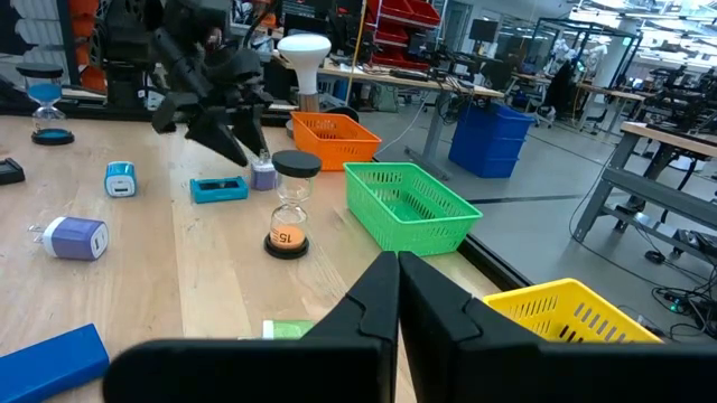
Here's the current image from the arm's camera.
The blue rectangle seen at (58, 364): lateral and vertical shift needed to align the TCP? The alignment correction needed for the blue rectangle seen at (58, 364) in the tool frame is 7.5 inches left and 4.3 inches down.
How far is the black cap seen at (297, 163) from me, looking through this camera? The black cap seen at (297, 163) is at a depth of 13.2 inches.
Should the hand be moved left or right to match up with the black cap seen at (297, 163)? Relative to the end effector, the black cap seen at (297, 163) falls on the left.
What is the depth gap between the gripper fingertips and the blue rectangle seen at (58, 364), along the approach direction only? The forward offset of the blue rectangle seen at (58, 364) from the gripper's fingertips along the approach axis is 2.8 inches.
